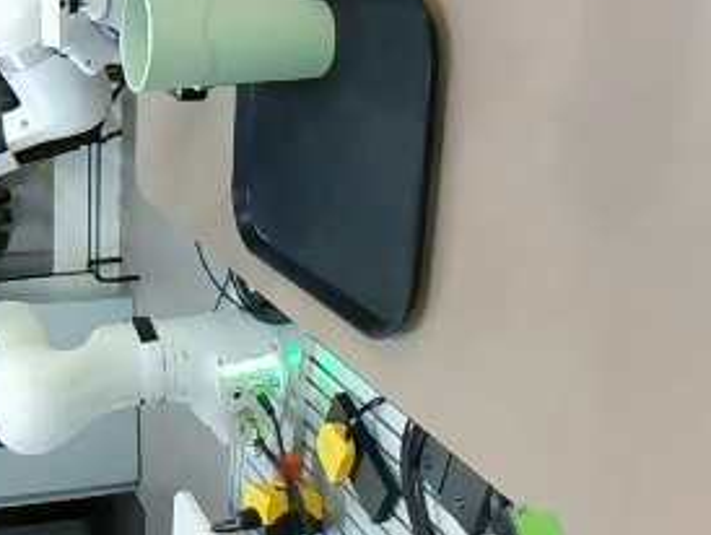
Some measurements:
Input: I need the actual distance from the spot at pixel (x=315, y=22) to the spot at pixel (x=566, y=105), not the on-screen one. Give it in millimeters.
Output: Around 280 millimeters.
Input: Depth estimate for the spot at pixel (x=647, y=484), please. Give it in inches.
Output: Maybe 18.7 inches.
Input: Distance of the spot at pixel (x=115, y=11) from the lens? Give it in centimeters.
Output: It's about 79.7 centimeters away.
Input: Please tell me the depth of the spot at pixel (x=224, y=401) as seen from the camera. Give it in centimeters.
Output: The camera is 118.4 centimeters from the spot at pixel (x=224, y=401).
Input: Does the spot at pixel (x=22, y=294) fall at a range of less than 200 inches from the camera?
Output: Yes.
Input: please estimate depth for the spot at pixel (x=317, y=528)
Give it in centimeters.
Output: That's 115.4 centimeters.
